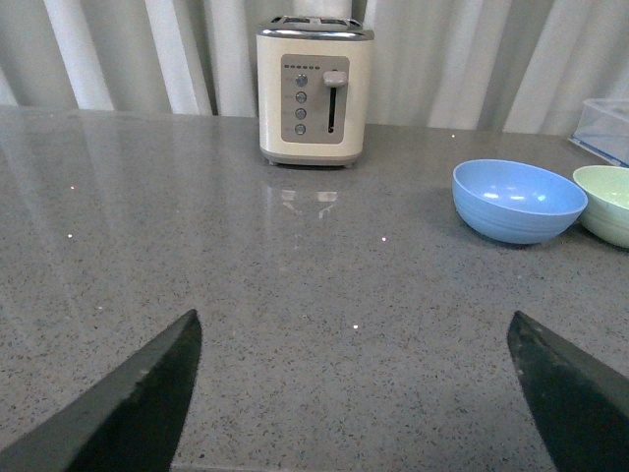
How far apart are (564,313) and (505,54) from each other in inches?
22.79

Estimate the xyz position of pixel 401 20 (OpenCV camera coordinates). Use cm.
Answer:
(15.2, -38.5, 67.6)

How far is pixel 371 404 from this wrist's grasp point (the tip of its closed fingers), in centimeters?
16.8

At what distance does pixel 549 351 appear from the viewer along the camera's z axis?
0.08 m

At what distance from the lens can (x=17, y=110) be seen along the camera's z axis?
31.33 inches

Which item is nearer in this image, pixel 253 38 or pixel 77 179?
pixel 77 179

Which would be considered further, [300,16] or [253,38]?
[253,38]

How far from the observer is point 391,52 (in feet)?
2.31

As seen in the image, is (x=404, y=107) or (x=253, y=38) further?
(x=404, y=107)

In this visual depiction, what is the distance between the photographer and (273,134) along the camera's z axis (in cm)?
53.3

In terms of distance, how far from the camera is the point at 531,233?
0.38 meters

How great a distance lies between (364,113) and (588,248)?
0.31 metres

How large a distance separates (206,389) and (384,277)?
18.4 centimetres

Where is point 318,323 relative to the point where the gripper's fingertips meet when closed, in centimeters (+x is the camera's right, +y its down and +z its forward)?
(-0.5, 4.2, 20.6)

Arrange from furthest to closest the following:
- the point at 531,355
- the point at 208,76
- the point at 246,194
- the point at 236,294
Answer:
the point at 208,76 > the point at 246,194 > the point at 236,294 > the point at 531,355

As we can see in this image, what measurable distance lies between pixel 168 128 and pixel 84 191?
280 mm

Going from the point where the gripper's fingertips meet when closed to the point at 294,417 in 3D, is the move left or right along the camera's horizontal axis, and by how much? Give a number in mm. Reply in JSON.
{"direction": "left", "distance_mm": 21}

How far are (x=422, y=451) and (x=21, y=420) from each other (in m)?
0.23

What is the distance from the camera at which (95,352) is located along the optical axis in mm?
274

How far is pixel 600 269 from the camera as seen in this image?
382 mm

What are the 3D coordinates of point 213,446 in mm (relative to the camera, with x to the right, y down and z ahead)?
(-57, 116, 220)

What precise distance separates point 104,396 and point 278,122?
1.607 feet

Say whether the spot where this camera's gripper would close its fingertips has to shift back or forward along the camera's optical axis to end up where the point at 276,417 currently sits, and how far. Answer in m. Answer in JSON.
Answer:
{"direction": "forward", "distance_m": 0.135}

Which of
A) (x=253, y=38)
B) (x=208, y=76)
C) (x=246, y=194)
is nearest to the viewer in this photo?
(x=246, y=194)

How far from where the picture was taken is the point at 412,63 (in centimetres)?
73.1

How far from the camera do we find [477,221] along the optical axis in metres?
0.40

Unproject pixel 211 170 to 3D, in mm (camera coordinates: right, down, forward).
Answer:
(-146, -102, 562)
